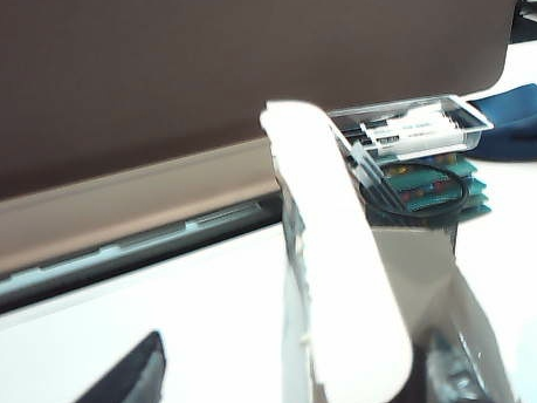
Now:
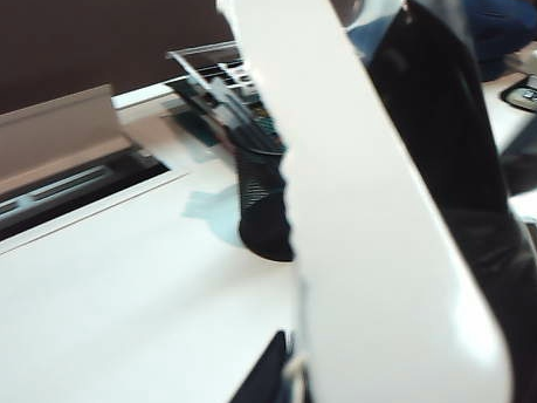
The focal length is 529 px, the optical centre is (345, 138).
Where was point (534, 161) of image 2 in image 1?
moved
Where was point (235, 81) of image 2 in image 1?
[373, 142]
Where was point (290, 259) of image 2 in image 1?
hidden
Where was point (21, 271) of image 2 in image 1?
[188, 285]
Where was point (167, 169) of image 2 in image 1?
hidden
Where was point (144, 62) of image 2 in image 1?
hidden
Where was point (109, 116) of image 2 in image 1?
[265, 162]
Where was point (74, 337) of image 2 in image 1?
[223, 347]
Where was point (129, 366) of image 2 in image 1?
[263, 379]
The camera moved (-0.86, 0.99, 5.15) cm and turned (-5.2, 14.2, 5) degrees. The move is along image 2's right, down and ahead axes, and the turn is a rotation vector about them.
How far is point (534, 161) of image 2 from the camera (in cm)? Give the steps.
In image 1: it moved, so can't triangulate
Estimated depth: about 16.7 cm
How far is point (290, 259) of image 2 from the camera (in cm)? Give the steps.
In image 1: hidden, so can't triangulate
Estimated depth: about 40.7 cm
